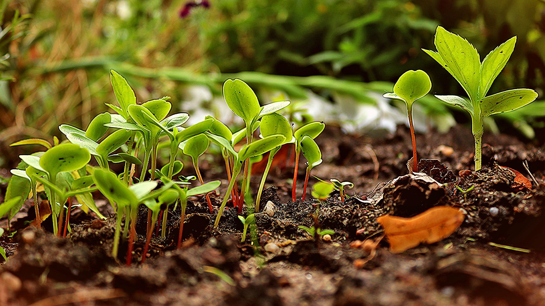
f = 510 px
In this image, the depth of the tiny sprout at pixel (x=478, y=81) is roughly 225 millimeters.
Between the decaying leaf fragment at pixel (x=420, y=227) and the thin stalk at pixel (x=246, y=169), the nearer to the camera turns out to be the decaying leaf fragment.
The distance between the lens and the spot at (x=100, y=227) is 223 millimeters.
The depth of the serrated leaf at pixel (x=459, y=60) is 222 millimeters.
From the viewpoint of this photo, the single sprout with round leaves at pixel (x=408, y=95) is 227 millimeters away.
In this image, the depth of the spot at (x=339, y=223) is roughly 230 millimeters.
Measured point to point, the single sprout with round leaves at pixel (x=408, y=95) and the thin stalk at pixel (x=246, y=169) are 79 millimeters apart.
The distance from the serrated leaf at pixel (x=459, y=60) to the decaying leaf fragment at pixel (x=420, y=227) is 78 millimeters.
